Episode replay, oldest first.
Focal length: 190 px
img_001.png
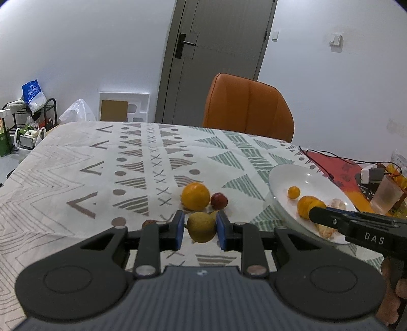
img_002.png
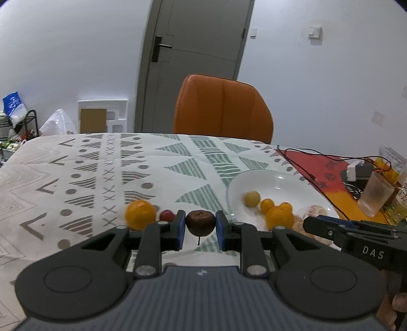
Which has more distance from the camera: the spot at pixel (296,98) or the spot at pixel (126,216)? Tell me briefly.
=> The spot at pixel (296,98).
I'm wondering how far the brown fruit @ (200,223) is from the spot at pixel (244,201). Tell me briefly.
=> Just about 0.174m.
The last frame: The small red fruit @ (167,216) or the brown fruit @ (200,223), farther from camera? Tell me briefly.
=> The small red fruit is farther.
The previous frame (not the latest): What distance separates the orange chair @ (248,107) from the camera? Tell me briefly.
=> It's roughly 0.813m from the lens.
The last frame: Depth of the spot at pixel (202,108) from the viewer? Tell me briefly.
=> It's about 0.719m away.
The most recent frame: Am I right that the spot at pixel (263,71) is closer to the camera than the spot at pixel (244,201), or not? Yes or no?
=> no
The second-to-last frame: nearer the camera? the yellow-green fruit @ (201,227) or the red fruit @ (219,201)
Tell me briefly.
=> The yellow-green fruit is closest.
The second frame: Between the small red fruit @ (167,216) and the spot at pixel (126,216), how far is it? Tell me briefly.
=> I get 0.052m.
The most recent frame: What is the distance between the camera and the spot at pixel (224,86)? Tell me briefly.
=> The camera is 0.781m from the spot at pixel (224,86).
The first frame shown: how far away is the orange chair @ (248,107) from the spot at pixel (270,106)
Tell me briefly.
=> Around 0.117m.
